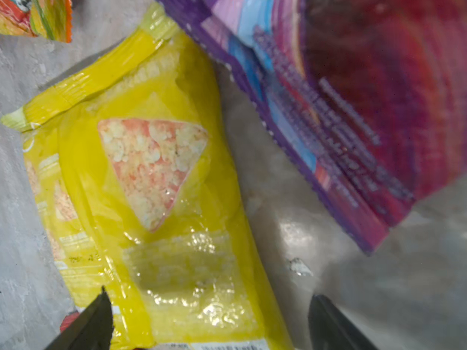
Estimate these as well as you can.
**Question:** Should the gripper go up or down in the onboard camera view so it's aimed squarely at the glossy yellow plastic snack packet? Use a full sentence.
**Answer:** To aim directly at the glossy yellow plastic snack packet, the end effector must shift, in its own camera frame, up.

**Question:** What distance along the pointing axis separates the jaws from the glossy yellow plastic snack packet? Use a full sentence.
**Answer:** The remaining forward travel before the fingers are even with the glossy yellow plastic snack packet is 2.5 cm.

**Question:** In this picture, the glossy yellow plastic snack packet is left of the gripper or right? Use a full sentence.
**Answer:** To grasp the glossy yellow plastic snack packet, the jaws have to slide left.

